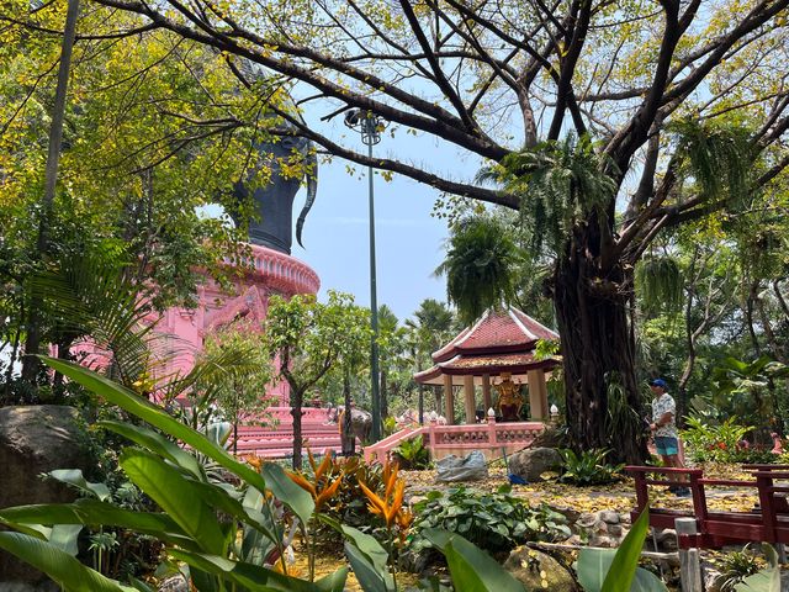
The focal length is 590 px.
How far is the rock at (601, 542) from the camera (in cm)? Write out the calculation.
Opposite edges: (590, 540), (617, 542)
Physical size ≈ 22.4 cm
Size in pixels = √((617 - 590)² + (542 - 540)²) = 27 px
Depth = focal length × physical size / size in pixels = 590 × 22.4 / 27 = 489.5 cm
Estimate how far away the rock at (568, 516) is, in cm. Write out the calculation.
Opposite edges: (554, 506), (574, 524)
Physical size ≈ 25.4 cm
Size in pixels = √((574 - 554)² + (524 - 506)²) = 27 px
Depth = focal length × physical size / size in pixels = 590 × 25.4 / 27 = 555.0 cm
